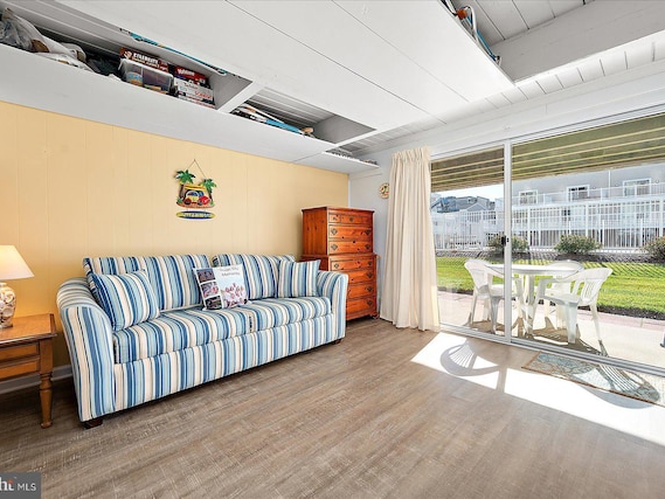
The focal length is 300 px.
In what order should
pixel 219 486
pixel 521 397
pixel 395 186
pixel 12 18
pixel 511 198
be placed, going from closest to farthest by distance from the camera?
pixel 219 486
pixel 12 18
pixel 521 397
pixel 511 198
pixel 395 186

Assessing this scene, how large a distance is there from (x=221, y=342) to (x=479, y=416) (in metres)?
1.87

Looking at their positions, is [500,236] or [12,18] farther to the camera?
[500,236]

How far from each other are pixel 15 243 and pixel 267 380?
2.18 meters

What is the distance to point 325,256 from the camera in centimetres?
376

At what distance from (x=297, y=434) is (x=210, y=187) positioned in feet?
8.41

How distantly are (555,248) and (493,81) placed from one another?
1.75 m

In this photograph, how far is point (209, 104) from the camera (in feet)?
7.83

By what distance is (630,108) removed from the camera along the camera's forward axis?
248 centimetres

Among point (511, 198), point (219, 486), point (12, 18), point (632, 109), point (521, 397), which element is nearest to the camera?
point (219, 486)

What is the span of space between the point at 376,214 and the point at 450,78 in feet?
8.04

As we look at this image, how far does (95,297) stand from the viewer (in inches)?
86.0

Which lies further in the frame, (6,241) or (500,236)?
(500,236)

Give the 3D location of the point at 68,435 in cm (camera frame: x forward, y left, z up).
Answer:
(175, 152, -107)

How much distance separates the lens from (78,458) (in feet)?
5.12

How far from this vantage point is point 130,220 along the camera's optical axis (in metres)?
2.81

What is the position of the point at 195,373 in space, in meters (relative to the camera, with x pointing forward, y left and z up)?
(2.23, 1.00, -0.91)

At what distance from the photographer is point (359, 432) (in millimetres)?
1750

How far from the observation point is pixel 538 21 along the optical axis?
2.00 metres

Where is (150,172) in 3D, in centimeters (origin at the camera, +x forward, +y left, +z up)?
(291, 174, 74)

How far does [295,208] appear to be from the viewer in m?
4.12

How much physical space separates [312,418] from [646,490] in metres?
1.61

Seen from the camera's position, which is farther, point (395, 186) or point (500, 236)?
point (395, 186)
